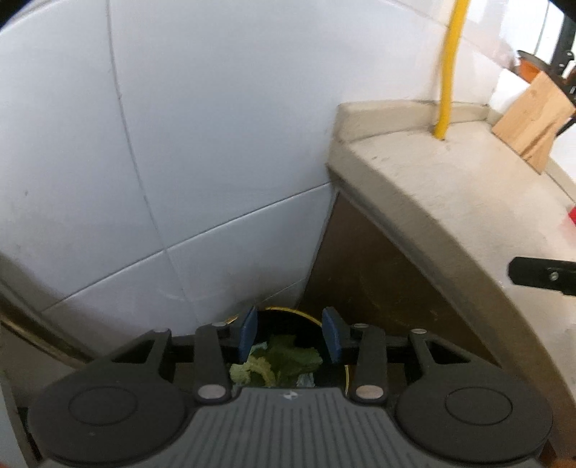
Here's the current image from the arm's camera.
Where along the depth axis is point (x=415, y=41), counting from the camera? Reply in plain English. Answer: The depth of point (x=415, y=41) is 22.1 cm.
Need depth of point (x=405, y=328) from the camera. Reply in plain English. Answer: Point (x=405, y=328) sits 34.0 cm from the camera.
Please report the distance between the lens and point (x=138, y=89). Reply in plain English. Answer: The z-distance from the camera to point (x=138, y=89) is 13.0 cm.
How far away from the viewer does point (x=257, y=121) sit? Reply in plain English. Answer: The picture puts point (x=257, y=121) at a depth of 21.1 cm.
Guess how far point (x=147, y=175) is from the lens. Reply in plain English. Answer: Relative to the camera, point (x=147, y=175) sits at a depth of 18.3 cm.
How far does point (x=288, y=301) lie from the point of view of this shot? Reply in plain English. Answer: The picture puts point (x=288, y=301) at a depth of 57.6 cm.
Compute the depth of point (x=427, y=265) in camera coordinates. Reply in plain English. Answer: Measured from the camera, point (x=427, y=265) is 25.9 cm away.
